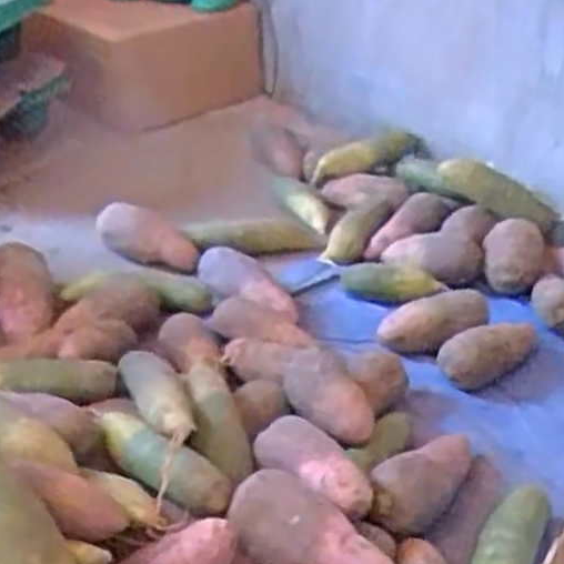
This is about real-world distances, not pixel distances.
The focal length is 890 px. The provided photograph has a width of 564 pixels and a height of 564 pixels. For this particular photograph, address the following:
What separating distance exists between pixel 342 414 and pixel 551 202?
581mm

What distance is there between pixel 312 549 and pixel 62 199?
3.312ft

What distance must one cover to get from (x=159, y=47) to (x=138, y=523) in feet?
3.780

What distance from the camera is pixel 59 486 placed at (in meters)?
0.789

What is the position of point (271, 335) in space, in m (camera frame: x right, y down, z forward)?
(-0.012, 0.068, 1.132)

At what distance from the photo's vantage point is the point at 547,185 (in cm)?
142.3

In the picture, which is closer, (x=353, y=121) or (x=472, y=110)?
(x=472, y=110)

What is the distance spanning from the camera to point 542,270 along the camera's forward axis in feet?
4.179

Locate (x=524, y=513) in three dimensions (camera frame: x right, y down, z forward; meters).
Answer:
(0.251, 0.239, 0.886)

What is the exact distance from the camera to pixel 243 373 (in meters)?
1.107

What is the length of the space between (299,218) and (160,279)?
27.2 cm

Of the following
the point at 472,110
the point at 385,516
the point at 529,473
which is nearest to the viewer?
the point at 385,516

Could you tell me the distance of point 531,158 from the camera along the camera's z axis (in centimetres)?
141.8

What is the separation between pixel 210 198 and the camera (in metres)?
1.583

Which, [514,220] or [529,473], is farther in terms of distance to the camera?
[514,220]

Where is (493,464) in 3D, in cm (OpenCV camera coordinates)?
(25.3, 21.8, 103.7)

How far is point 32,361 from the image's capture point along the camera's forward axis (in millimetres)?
1033

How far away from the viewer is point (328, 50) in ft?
5.178

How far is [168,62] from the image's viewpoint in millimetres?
1763

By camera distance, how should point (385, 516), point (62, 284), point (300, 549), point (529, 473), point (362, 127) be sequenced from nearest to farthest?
point (300, 549), point (385, 516), point (529, 473), point (62, 284), point (362, 127)

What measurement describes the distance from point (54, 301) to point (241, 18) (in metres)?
0.680

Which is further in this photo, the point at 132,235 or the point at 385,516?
the point at 132,235

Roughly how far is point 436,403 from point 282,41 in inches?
31.26
